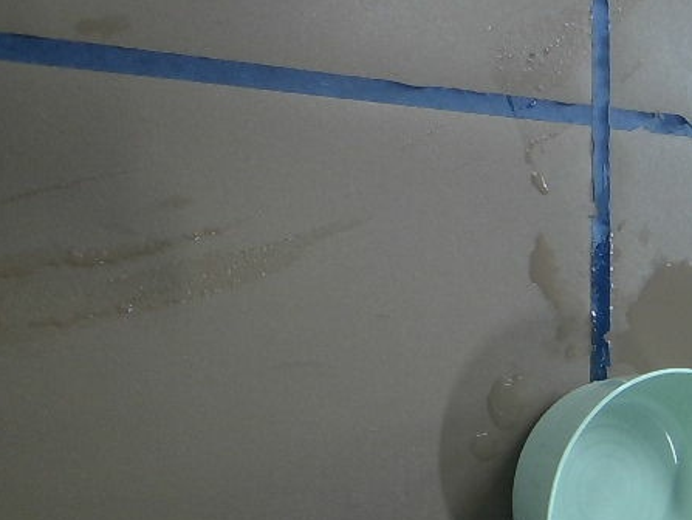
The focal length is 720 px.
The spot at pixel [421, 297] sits twelve inches from the camera.
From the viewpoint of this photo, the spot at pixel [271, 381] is eleven inches away.
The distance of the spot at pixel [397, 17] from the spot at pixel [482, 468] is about eight inches.
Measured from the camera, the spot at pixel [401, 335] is twelve inches away.
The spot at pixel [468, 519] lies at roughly twelve inches from the camera.
